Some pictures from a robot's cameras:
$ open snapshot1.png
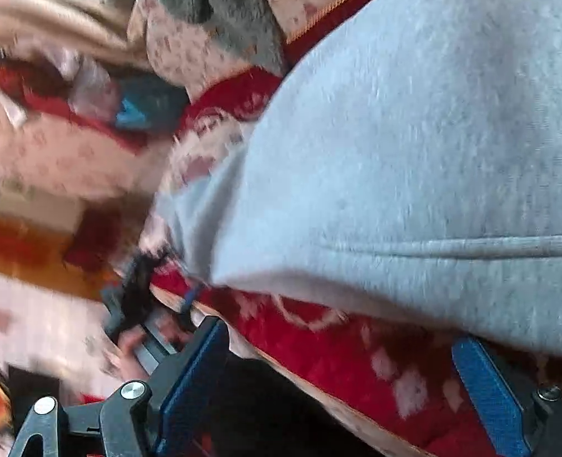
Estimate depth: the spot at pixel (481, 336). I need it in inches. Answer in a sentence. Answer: As far as I can tell, the spot at pixel (481, 336) is 4.0 inches from the camera.
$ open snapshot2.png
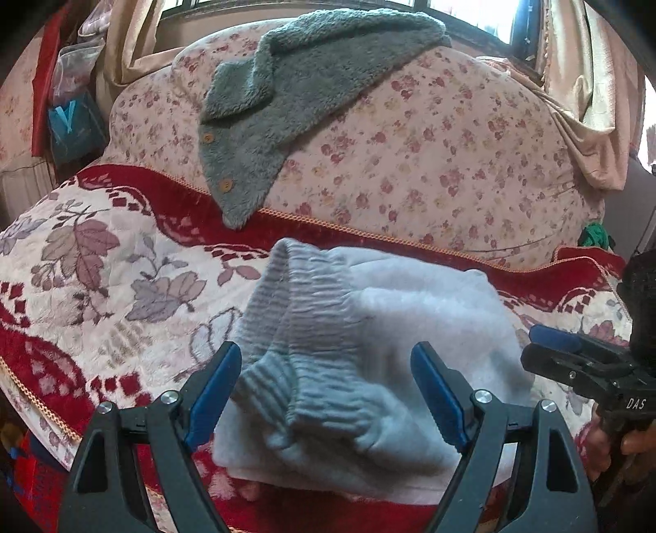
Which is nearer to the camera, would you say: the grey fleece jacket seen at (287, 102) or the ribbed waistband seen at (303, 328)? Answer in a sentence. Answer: Of the grey fleece jacket seen at (287, 102) and the ribbed waistband seen at (303, 328), the lower depth value goes to the ribbed waistband.
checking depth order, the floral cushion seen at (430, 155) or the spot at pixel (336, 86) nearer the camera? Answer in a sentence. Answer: Between the floral cushion seen at (430, 155) and the spot at pixel (336, 86), the lens is nearest to the spot at pixel (336, 86).
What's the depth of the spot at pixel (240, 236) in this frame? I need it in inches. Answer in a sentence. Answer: The photo places the spot at pixel (240, 236) at a depth of 18.6 inches.
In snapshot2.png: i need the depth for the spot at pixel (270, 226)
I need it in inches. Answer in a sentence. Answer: The camera is separated from the spot at pixel (270, 226) by 19.0 inches.
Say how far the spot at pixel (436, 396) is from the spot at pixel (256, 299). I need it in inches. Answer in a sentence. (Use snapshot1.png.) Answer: A straight line from the spot at pixel (436, 396) to the spot at pixel (256, 299) would be 10.4 inches long.
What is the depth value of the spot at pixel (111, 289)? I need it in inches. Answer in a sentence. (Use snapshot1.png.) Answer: The z-distance from the camera to the spot at pixel (111, 289) is 17.8 inches.
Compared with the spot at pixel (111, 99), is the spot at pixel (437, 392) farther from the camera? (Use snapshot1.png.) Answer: No.
